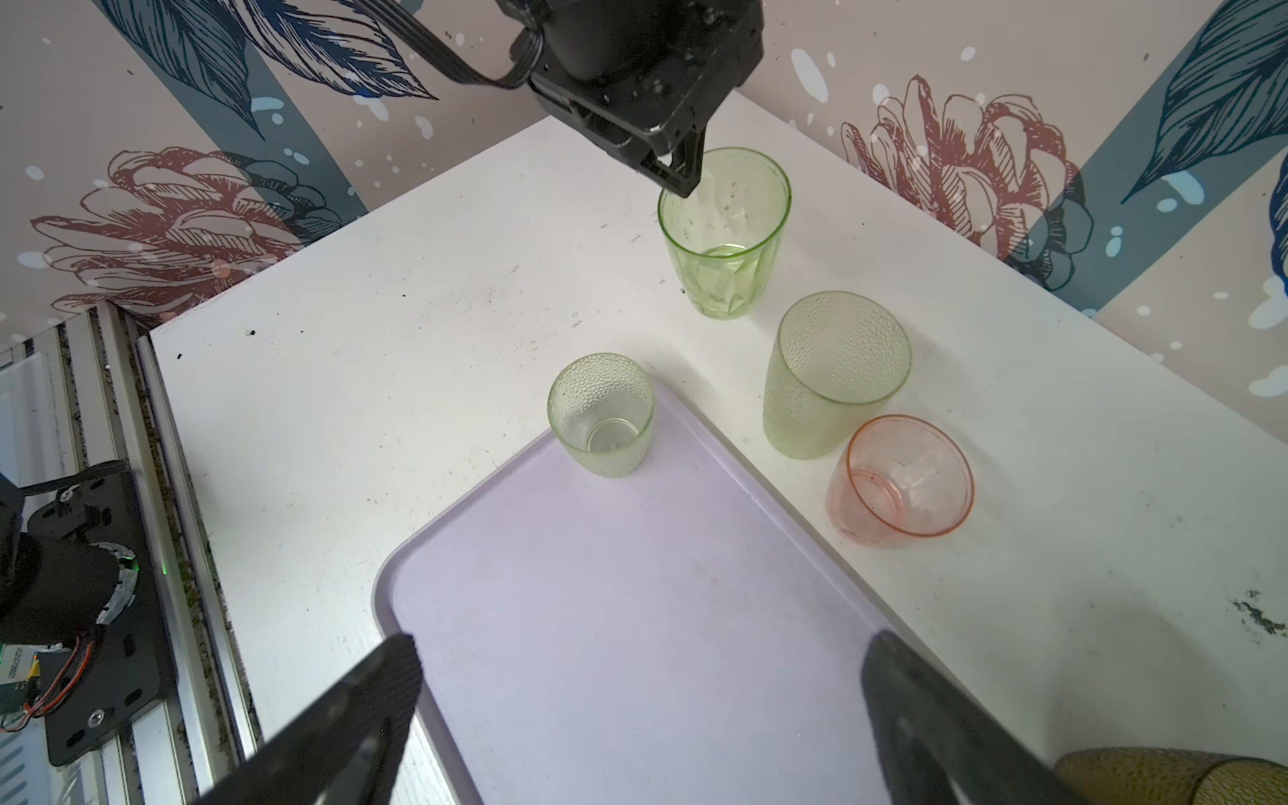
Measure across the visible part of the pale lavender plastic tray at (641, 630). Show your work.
Real size ≈ 34.8 cm
Opposite edges: (374, 593), (862, 593)
Apparent size = 862 − 374 = 488 px
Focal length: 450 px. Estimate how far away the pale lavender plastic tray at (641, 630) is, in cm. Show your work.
Depth = focal length × real size ÷ apparent size = 450 × 34.8 ÷ 488 = 32.1 cm
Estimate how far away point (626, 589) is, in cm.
32.6
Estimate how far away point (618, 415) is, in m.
0.383
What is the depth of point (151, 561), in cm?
35.2
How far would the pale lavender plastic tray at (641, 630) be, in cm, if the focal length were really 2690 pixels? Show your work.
Depth = focal length × real size ÷ apparent size = 2690 × 34.8 ÷ 488 = 191.8 cm
